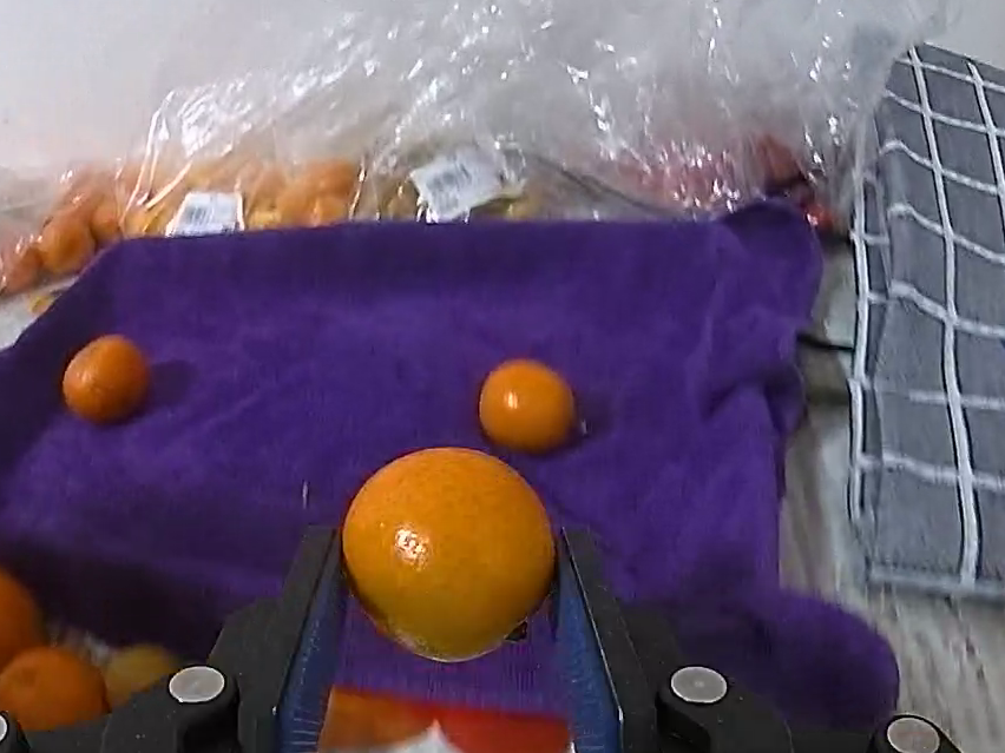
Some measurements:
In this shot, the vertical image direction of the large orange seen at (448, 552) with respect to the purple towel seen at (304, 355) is down.
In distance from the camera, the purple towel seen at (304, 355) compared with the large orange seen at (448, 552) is farther.
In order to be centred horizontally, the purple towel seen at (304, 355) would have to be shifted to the right.
